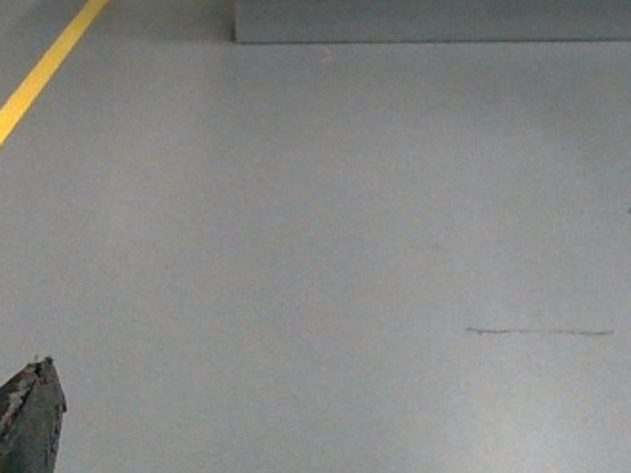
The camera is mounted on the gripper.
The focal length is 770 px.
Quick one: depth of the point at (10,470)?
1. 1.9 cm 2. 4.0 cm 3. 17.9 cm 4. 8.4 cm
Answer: 4
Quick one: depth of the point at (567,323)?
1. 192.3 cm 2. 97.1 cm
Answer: 2
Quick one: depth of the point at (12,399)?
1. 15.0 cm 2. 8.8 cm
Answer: 2
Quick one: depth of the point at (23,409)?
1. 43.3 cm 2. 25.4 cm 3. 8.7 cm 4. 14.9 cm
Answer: 3
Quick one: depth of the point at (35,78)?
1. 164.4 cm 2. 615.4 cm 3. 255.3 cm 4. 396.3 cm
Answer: 1
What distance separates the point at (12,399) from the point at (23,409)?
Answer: 0.2 cm
